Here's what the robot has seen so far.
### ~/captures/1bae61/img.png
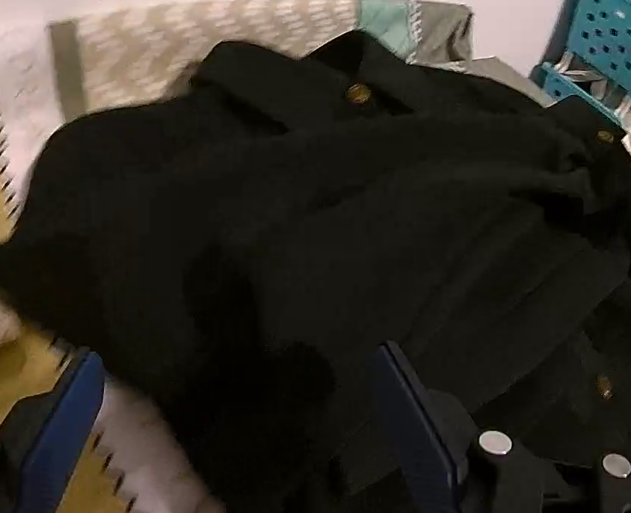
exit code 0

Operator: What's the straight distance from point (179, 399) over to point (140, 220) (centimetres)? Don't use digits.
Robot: Seven centimetres
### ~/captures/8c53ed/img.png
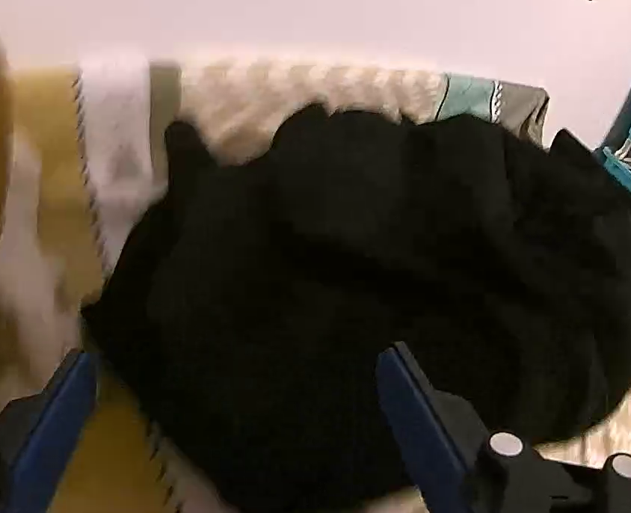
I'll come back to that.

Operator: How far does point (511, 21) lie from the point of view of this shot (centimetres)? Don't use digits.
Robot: Forty-five centimetres
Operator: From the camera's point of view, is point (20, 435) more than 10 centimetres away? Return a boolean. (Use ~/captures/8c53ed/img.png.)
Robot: False
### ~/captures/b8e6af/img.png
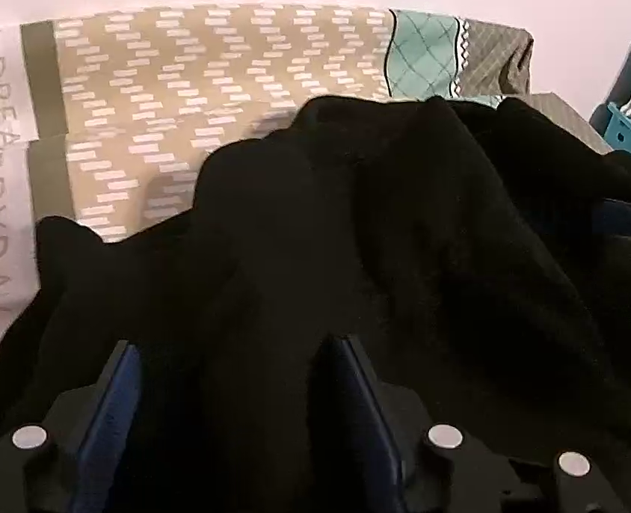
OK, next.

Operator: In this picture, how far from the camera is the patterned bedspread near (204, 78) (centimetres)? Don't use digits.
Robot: Thirty-three centimetres
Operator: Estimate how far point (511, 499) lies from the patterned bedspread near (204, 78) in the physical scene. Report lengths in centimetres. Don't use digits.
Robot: Thirty-three centimetres
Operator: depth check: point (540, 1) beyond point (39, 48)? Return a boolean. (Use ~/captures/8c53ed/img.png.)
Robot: True
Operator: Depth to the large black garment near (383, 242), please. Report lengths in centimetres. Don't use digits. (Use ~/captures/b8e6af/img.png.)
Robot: Sixteen centimetres
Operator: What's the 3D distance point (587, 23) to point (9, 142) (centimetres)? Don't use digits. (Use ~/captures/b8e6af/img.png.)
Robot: Seventy-one centimetres
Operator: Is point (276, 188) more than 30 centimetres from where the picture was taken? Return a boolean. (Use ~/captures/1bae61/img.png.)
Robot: False
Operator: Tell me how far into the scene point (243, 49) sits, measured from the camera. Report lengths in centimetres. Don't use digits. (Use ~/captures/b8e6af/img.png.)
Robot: Thirty-three centimetres
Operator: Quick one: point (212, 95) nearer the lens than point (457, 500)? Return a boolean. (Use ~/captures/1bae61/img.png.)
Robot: False
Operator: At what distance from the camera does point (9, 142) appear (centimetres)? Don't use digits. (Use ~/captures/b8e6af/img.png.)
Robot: Twenty-seven centimetres
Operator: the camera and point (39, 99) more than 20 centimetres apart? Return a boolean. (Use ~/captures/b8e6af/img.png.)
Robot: True
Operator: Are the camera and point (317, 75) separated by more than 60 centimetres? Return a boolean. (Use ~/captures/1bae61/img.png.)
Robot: False
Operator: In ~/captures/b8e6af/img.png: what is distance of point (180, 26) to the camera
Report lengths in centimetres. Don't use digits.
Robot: Thirty centimetres
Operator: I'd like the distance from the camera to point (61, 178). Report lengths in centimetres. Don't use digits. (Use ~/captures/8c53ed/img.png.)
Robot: Twenty-six centimetres
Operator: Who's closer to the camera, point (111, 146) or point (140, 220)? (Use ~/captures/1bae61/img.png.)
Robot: Point (140, 220)
